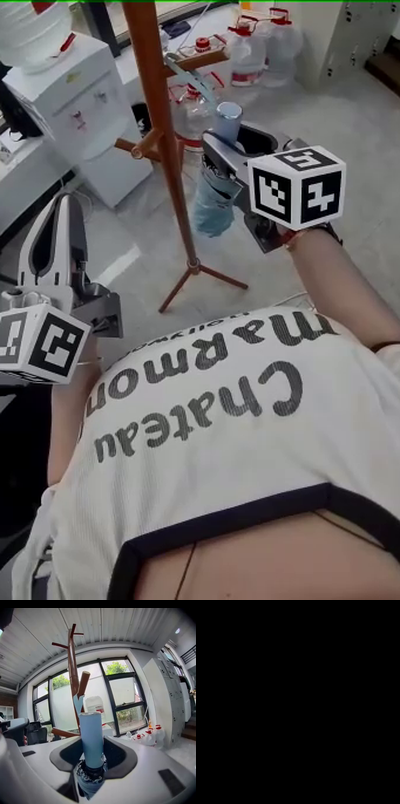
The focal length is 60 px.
Assess if point <132, 661> is at a larger distance from the camera than the thin blue strap located at <77, 702>. True or false? Answer: true
Please verify whether the lens is less than 2.7 meters from point <100, 691>. True or false? Answer: true
Compare point <81, 693> with point <122, 670>: which one is closer to the camera? Answer: point <81, 693>
